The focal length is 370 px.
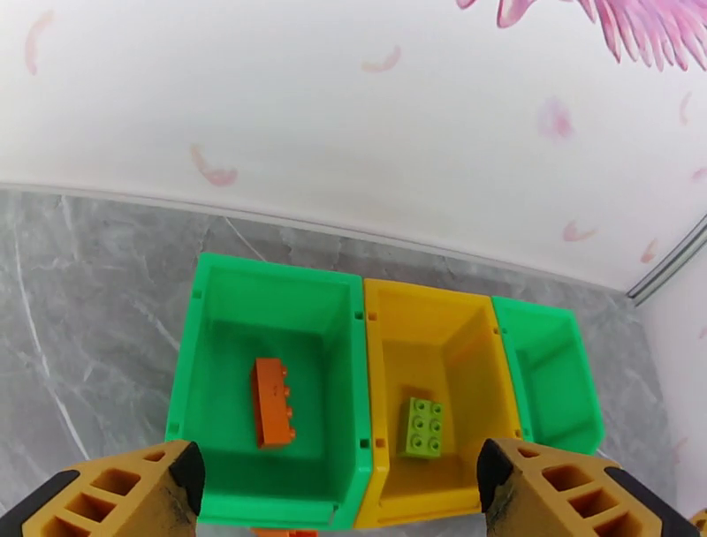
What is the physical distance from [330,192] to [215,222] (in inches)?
5.03

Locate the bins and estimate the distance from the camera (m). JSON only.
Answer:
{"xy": [274, 296], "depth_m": 0.276}

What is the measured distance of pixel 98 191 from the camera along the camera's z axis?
0.348 metres

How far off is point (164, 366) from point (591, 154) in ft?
1.633

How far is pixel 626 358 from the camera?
17.64 inches

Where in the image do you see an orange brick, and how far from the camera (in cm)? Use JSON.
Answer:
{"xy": [272, 402], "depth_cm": 24.7}

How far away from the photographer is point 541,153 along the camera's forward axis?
346mm

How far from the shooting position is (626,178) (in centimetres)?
36.4

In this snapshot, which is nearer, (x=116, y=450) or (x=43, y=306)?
(x=116, y=450)

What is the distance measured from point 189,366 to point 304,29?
268 mm

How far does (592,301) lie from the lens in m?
0.495

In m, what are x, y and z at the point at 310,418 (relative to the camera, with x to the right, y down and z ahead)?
(-0.025, 0.110, 0.279)

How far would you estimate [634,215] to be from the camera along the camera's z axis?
16.40 inches

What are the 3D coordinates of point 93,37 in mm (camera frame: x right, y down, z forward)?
(-230, -223, 215)

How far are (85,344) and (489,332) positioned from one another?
343mm

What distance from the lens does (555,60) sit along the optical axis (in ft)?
0.846

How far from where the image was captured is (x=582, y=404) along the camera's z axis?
0.943 ft

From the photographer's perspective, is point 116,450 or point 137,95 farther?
point 137,95

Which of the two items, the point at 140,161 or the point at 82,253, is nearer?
the point at 82,253
